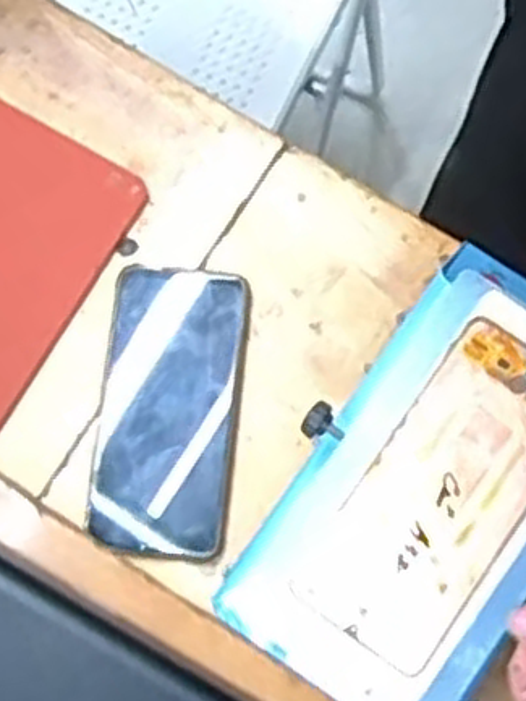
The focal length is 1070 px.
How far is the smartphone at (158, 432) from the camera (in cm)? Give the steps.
Edge pixels: (186, 270), (151, 556)
True span across the view: about 16.8 cm
Span in pixels = sqrt((186 - 151)^2 + (556 - 270)^2) = 288 px
Distance = focal length * true span / span in pixels = 1070 * 16.8 / 288 = 62.4 cm
